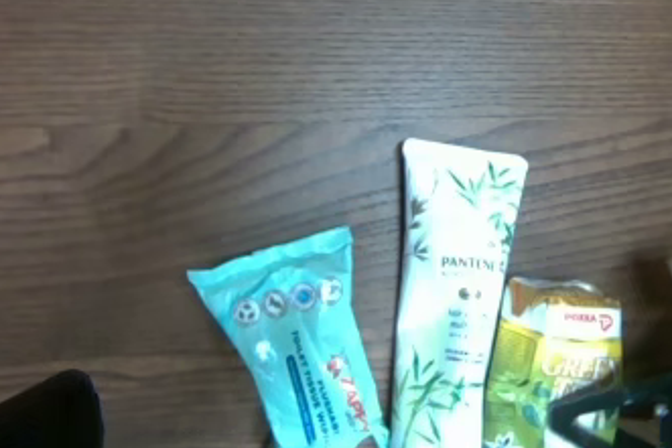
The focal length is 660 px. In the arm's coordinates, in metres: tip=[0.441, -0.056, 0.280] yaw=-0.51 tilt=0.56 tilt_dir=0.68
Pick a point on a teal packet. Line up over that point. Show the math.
Teal packet: pixel (277, 294)
Spot straight below the gripper: (319, 267)
Offset right in the picture ≈ -0.022 m
Offset up in the picture ≈ -0.014 m
Picture right, in the arm's axes = (cos(yaw), sin(yaw)) = (cos(-0.51), sin(-0.51)) = (0.873, -0.488)
Picture up, in the arm's axes = (-sin(yaw), cos(yaw)) = (0.488, 0.873)
Move = offset right · picture right + offset up · picture up = -0.022 · (0.873, -0.488) + (-0.014) · (0.488, 0.873) = (-0.026, -0.001) m
Target = tip + move = (0.441, -0.056) + (-0.026, -0.001) = (0.415, -0.057) m
Distance to move = √((-0.026)² + (-0.001)²) = 0.026 m
Already lined up (within 0.02 m)? 0.026 ≥ 0.02, so no
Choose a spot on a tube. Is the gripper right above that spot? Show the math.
Tube: pixel (461, 181)
Spot straight below the gripper: (319, 267)
Offset right in the picture ≈ 0.079 m
Offset up in the picture ≈ 0.048 m
Picture right, in the arm's axes = (cos(yaw), sin(yaw)) = (cos(-0.51), sin(-0.51)) = (0.873, -0.488)
Picture up, in the arm's axes = (-sin(yaw), cos(yaw)) = (0.488, 0.873)
Move = offset right · picture right + offset up · picture up = 0.079 · (0.873, -0.488) + 0.048 · (0.488, 0.873) = (0.092, 0.003) m
Target = tip + move = (0.441, -0.056) + (0.092, 0.003) = (0.533, -0.053) m
Distance to move = √(0.092² + 0.003²) = 0.092 m
Lined up (within 0.02 m)? 0.092 ≥ 0.02, so no
